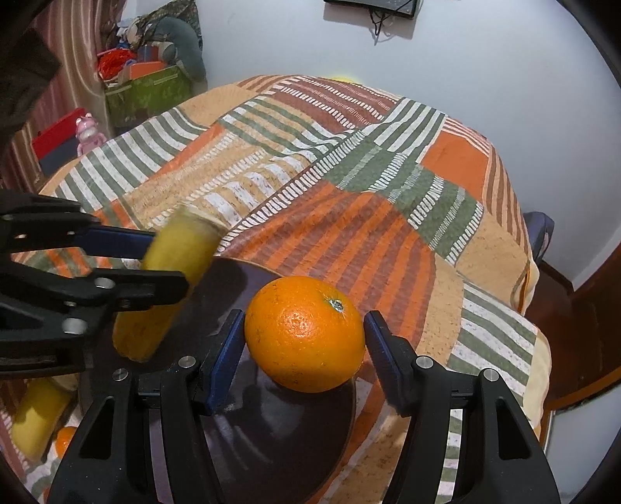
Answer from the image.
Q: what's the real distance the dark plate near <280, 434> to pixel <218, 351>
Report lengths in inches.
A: 3.1 inches
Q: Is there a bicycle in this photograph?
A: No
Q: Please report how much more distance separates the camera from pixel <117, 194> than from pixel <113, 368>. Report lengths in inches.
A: 4.6 inches
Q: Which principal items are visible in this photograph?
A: Gripper jaws, fruit, a dark plate, patterned fabric
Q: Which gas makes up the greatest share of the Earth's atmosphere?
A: Nitrogen
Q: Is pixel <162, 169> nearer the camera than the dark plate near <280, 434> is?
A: no
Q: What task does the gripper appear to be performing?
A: Picking up or placing an orange
